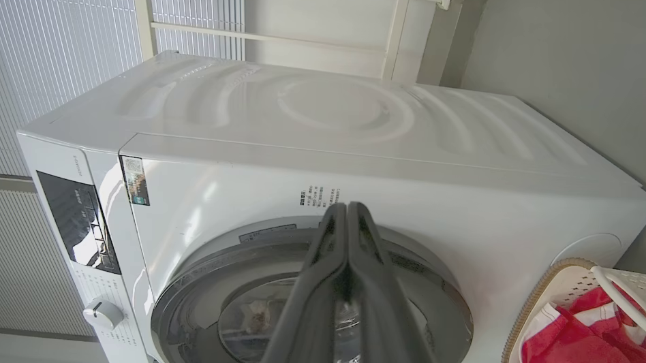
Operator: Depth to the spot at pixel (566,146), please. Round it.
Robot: ~52 centimeters
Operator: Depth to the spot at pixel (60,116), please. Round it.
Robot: ~43 centimeters
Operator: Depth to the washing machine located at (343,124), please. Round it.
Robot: ~50 centimeters
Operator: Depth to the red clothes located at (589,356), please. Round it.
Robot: ~41 centimeters
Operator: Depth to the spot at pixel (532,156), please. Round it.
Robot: ~47 centimeters
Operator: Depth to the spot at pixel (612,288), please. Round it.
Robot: ~35 centimeters
